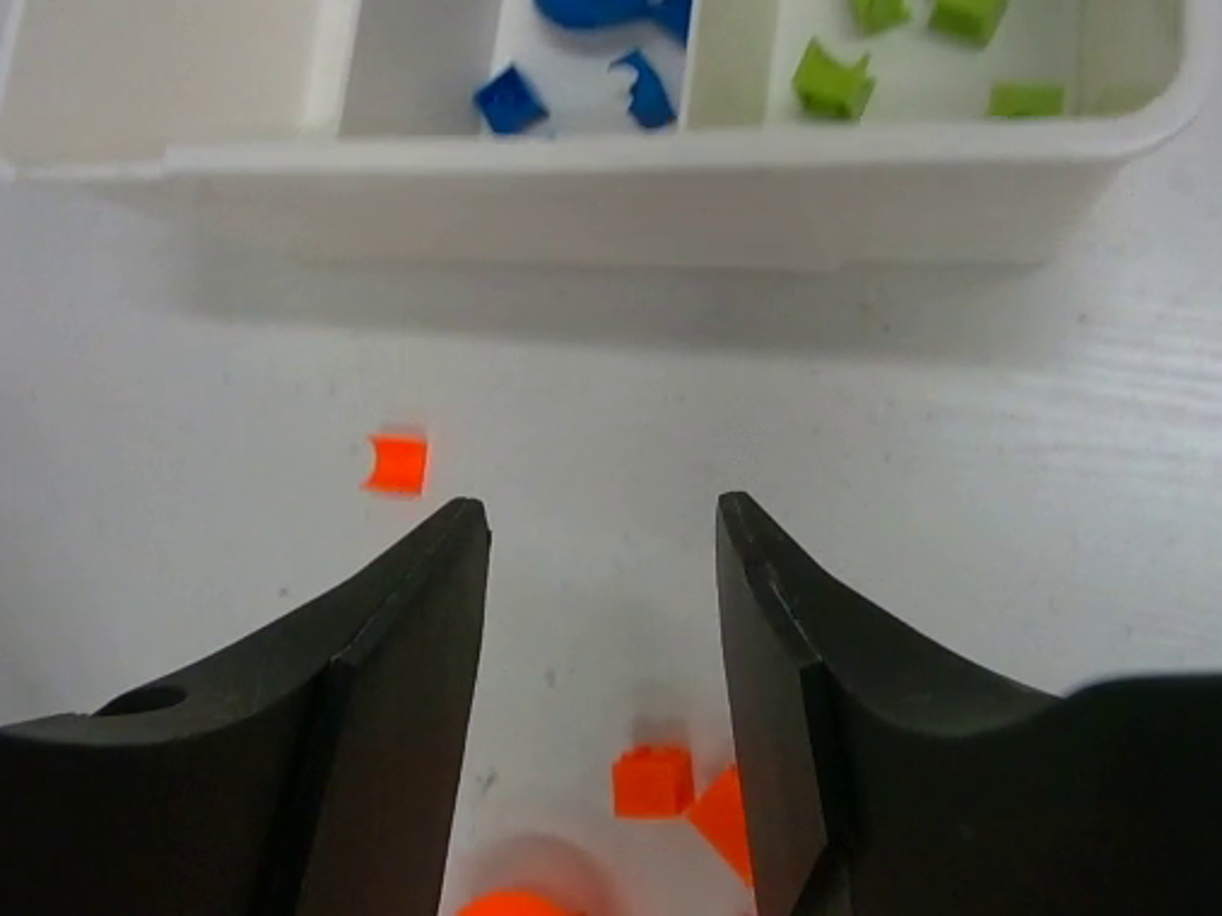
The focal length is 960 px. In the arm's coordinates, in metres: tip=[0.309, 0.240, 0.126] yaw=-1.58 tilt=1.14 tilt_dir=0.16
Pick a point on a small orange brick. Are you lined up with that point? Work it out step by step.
Small orange brick: pixel (654, 777)
Going straight down, the gripper lands at: (759, 555)
Gap right in the picture ≈ -0.026 m
Gap up in the picture ≈ -0.052 m
Picture right, in the arm's axes = (cos(yaw), sin(yaw)) = (cos(-1.58), sin(-1.58)) = (-0.009, -1.000)
Picture up, in the arm's axes = (-sin(yaw), cos(yaw)) = (1.000, -0.009)
Move = gap right * picture right + gap up * picture up = -0.026 * (-0.009, -1.000) + (-0.052) * (1.000, -0.009) = (-0.052, 0.026) m
Target = tip + move = (0.309, 0.240) + (-0.052, 0.026) = (0.257, 0.266) m
Length of the move = sqrt((-0.052)^2 + 0.026^2) = 0.058 m
Lined up (within 0.02 m)? 0.058 >= 0.02, so no
